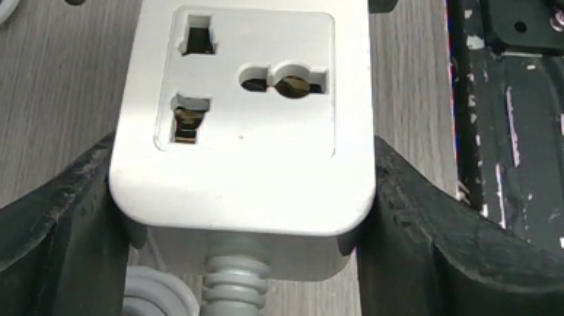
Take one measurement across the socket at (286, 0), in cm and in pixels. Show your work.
Real span ≈ 4.7 cm
Opposite edges: (143, 0), (366, 0)
Span in the image = 366 − 143 = 223 px
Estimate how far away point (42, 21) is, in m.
0.298
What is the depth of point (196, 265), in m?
0.121
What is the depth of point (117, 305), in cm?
12.8
